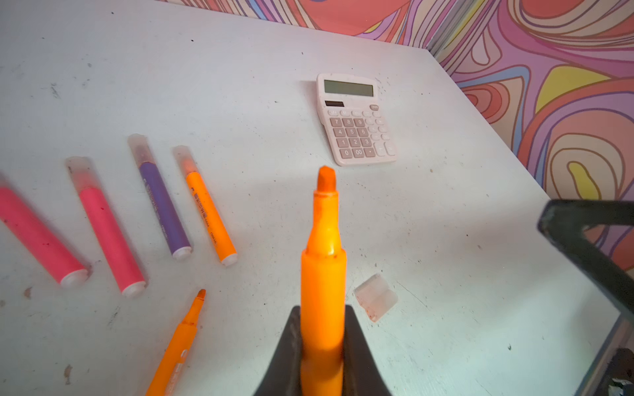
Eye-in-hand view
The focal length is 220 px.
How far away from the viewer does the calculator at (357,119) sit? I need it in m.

0.352 meters

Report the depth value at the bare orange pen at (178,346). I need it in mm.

166 millimeters

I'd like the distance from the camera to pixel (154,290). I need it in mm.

186 millimeters

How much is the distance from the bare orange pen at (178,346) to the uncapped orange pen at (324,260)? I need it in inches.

6.7 inches

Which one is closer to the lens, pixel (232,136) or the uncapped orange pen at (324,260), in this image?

the uncapped orange pen at (324,260)

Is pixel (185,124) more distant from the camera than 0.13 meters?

yes

